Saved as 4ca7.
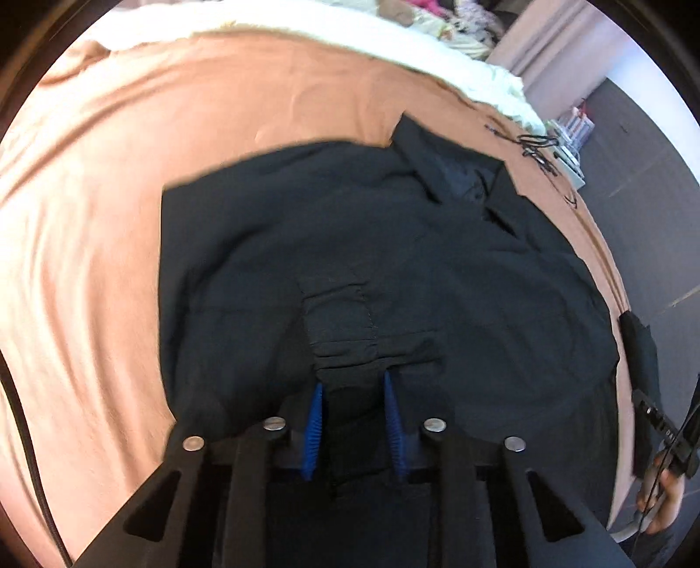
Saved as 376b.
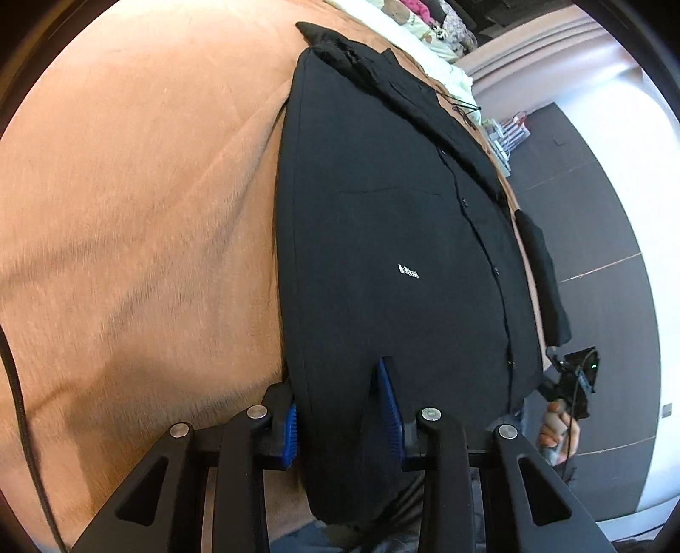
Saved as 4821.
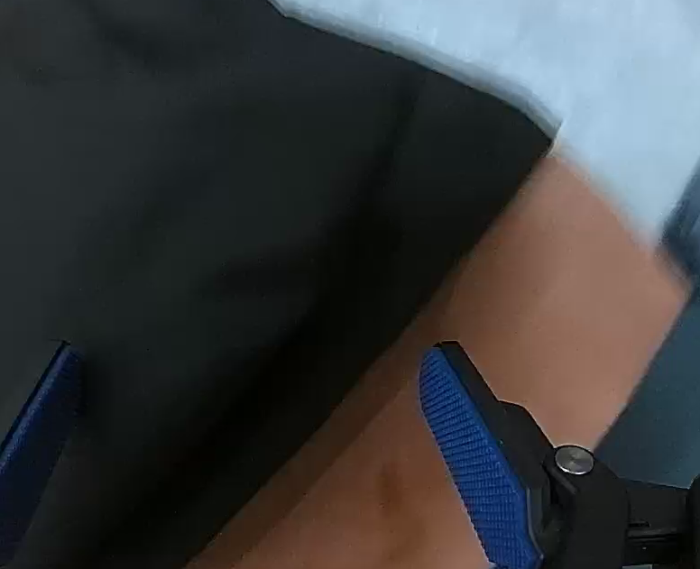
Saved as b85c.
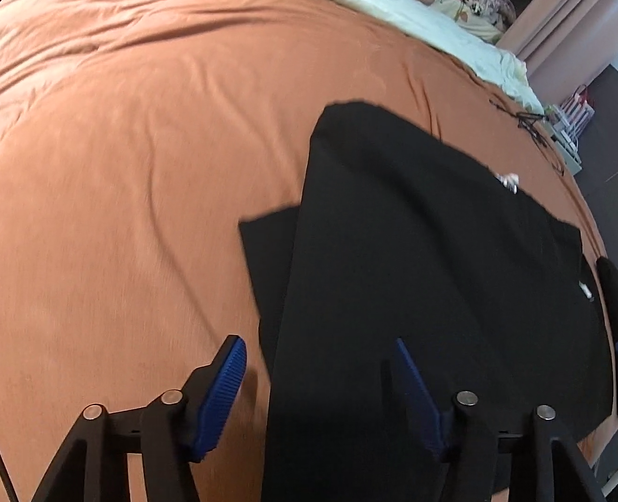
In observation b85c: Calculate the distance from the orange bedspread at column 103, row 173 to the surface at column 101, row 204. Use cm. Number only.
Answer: 3.2
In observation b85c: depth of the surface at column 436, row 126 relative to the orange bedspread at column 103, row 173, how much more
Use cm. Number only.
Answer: 18.0
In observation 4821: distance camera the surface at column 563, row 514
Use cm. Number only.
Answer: 7.9
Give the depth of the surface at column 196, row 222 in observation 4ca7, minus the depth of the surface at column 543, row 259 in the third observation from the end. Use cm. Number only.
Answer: -39.3
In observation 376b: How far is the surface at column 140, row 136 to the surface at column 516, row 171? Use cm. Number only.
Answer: 211.4
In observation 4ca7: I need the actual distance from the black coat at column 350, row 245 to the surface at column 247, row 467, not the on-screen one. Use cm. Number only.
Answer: 12.6
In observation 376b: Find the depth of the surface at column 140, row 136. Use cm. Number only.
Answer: 7.3
